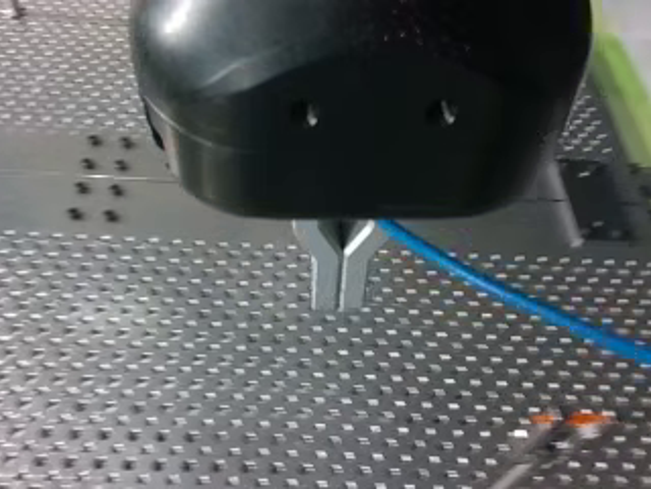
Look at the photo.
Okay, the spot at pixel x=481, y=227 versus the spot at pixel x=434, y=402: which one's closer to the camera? the spot at pixel x=434, y=402
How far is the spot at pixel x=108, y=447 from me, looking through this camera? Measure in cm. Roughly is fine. 42 cm
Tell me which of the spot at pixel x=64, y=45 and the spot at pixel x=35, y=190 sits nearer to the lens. the spot at pixel x=35, y=190
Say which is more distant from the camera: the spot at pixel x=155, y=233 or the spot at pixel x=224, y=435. the spot at pixel x=155, y=233
